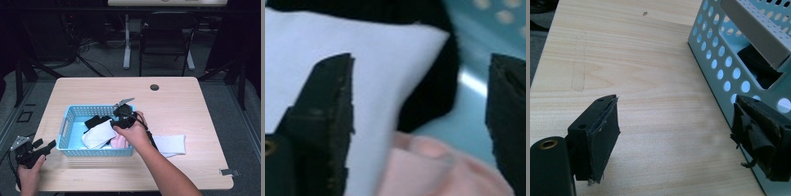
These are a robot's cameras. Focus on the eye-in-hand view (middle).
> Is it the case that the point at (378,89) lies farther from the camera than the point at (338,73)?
Yes
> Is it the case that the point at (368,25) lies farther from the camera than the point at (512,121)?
Yes
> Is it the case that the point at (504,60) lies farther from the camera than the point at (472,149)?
No
